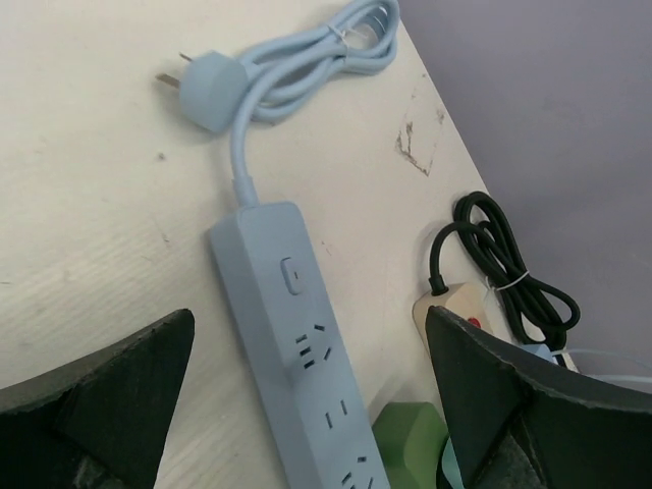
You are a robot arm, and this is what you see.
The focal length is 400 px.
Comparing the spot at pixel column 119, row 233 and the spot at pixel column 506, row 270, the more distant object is the spot at pixel column 506, row 270.
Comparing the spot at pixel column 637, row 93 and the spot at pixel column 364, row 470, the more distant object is the spot at pixel column 637, row 93.
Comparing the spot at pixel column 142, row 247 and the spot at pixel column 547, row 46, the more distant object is the spot at pixel column 547, row 46.
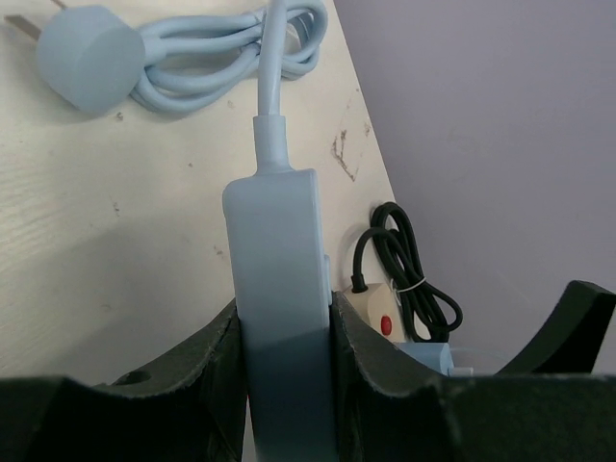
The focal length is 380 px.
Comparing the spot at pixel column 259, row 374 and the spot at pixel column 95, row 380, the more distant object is the spot at pixel column 95, row 380.
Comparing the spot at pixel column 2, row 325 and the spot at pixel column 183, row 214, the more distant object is the spot at pixel column 183, row 214.
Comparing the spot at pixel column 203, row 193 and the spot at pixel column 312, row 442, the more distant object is the spot at pixel column 203, row 193.
